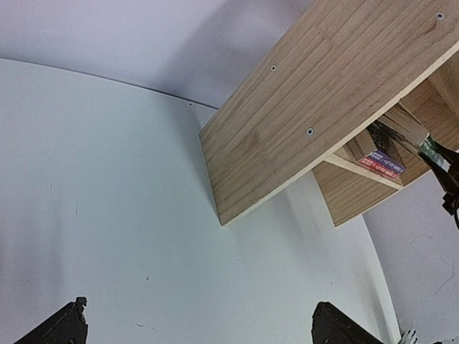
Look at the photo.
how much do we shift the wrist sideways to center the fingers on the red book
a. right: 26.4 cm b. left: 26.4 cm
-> a
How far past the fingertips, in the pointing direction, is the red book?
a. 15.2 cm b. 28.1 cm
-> b
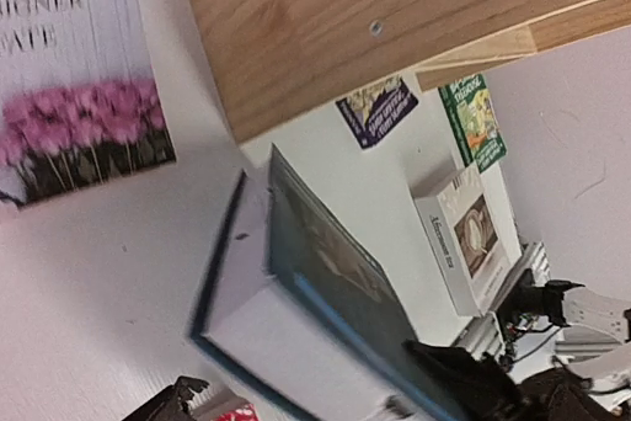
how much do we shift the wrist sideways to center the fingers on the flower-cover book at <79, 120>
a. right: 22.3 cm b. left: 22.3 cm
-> b
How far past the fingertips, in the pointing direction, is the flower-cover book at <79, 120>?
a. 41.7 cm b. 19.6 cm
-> b
